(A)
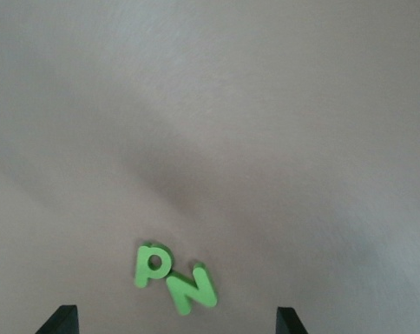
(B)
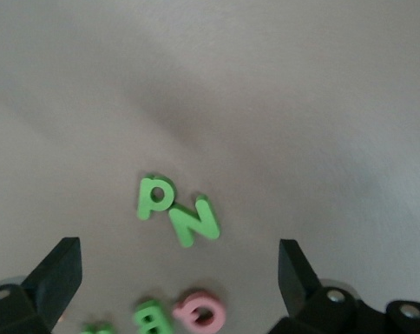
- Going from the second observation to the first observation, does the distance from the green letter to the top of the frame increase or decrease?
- increase
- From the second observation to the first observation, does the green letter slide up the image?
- no
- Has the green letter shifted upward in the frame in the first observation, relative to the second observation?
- no
